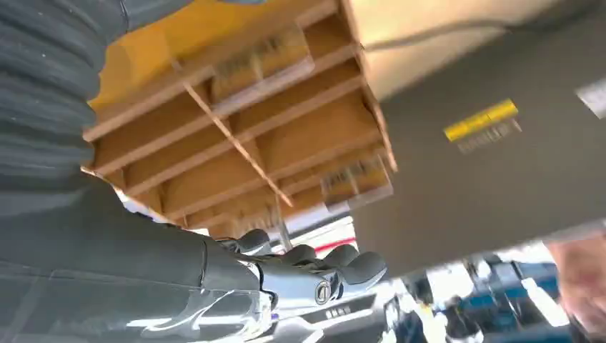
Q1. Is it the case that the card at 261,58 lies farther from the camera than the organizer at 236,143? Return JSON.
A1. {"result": false}

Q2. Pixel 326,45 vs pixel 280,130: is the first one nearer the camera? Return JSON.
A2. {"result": true}

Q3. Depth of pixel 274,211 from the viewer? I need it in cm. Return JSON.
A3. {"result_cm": 27.1}

